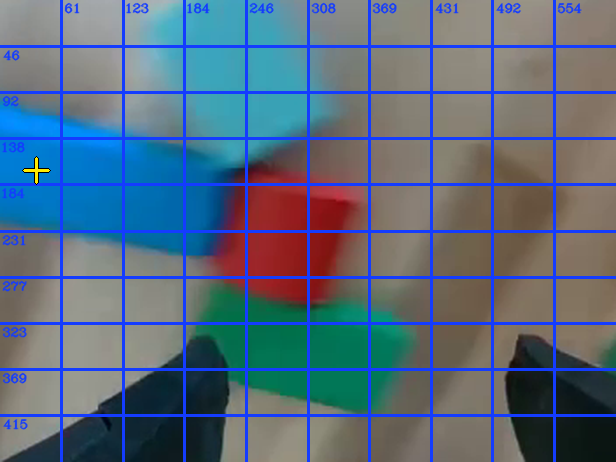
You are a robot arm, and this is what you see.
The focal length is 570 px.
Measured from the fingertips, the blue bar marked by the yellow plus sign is 85 millimetres away.
